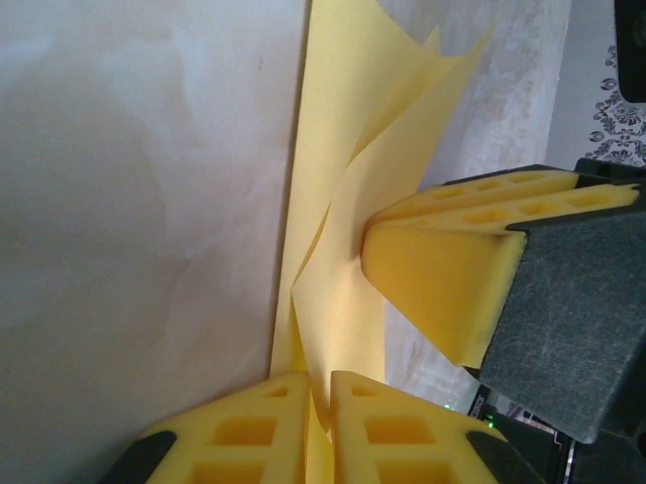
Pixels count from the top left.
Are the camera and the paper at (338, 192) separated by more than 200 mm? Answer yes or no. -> No.
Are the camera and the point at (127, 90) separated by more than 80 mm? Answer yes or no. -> No.
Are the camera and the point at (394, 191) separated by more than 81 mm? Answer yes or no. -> Yes.
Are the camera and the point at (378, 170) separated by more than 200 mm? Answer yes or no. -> No.
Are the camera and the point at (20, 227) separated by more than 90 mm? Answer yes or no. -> No.
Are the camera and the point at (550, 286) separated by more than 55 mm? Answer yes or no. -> Yes.
